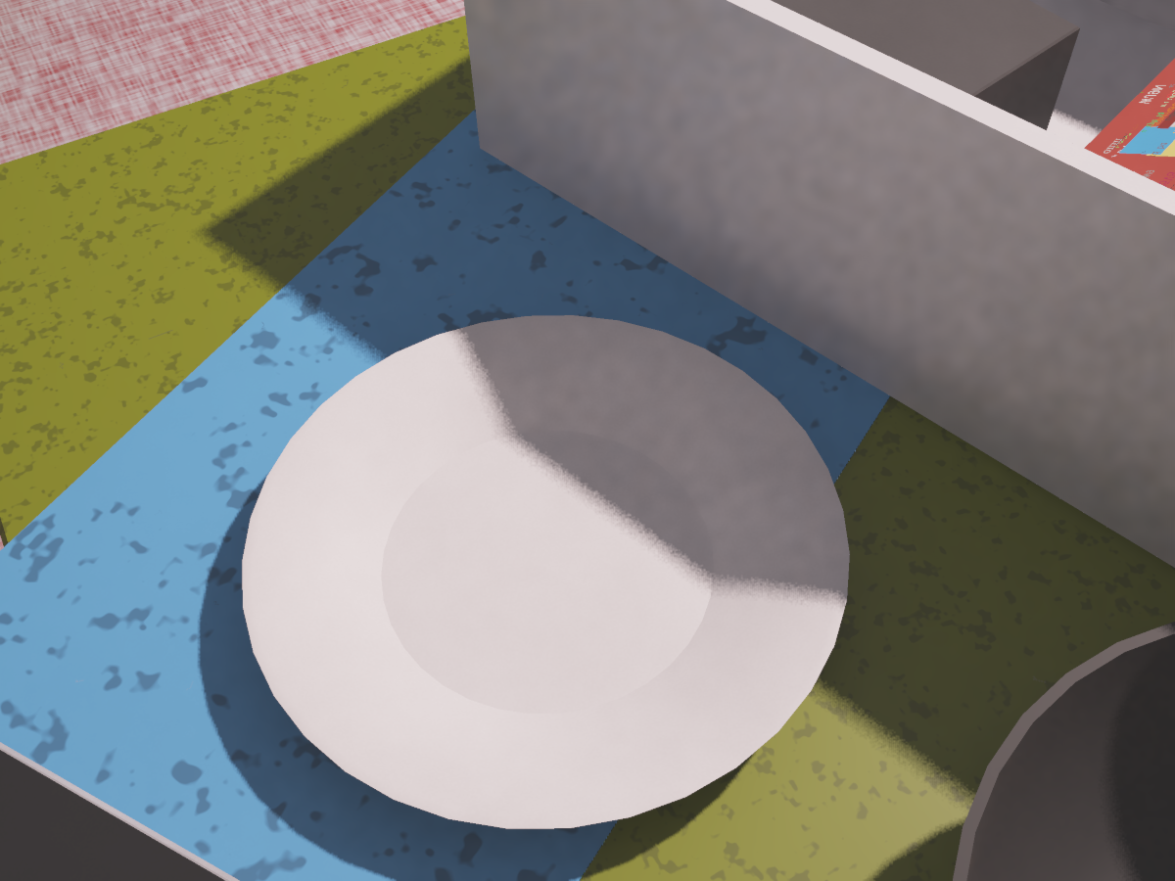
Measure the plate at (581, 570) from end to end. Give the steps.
Real span ≈ 18.0 cm
Edges: (243, 578), (848, 565)
Span in the image = √((848 − 243)² + (578 − 565)²) = 605 px
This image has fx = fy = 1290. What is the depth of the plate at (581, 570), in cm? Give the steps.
Distance from the camera = focal length × real span / span in the image = 1290 × 18.0 / 605 = 38.4 cm
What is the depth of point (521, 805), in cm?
34.0
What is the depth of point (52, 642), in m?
0.392
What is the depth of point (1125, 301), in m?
0.351
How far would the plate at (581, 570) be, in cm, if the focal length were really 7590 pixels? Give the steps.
Distance from the camera = focal length × real span / span in the image = 7590 × 18.0 / 605 = 225.8 cm
